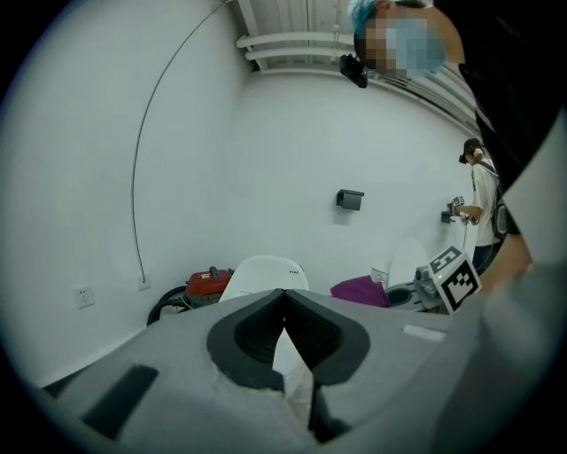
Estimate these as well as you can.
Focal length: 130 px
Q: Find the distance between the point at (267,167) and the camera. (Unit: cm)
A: Approximately 104.3 centimetres
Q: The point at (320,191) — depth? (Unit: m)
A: Approximately 0.990 metres
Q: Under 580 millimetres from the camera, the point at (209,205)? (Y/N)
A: N
